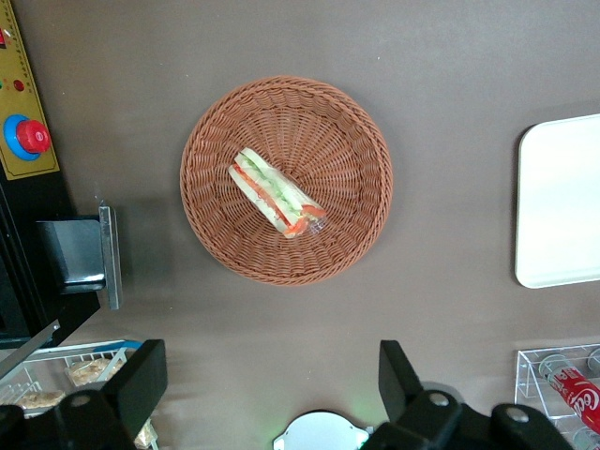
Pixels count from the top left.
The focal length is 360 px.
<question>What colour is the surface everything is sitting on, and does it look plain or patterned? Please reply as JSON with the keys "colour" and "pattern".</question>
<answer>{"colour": "grey", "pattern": "plain"}</answer>
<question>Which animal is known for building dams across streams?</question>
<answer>Beavers are known for building dams across streams.</answer>
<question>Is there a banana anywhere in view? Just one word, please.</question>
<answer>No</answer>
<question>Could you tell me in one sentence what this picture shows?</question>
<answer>A view from above shows a wrapped sandwich in a round woven basket on a table, with a white tray, a red drink bottle, a machine with a red button and dark gripper parts around the edges.</answer>
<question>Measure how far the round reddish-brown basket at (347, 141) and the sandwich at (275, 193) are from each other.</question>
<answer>around 14.3 centimetres</answer>
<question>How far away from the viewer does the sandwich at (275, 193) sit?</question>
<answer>around 45.9 centimetres</answer>
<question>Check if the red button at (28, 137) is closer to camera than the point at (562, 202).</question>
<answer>yes</answer>
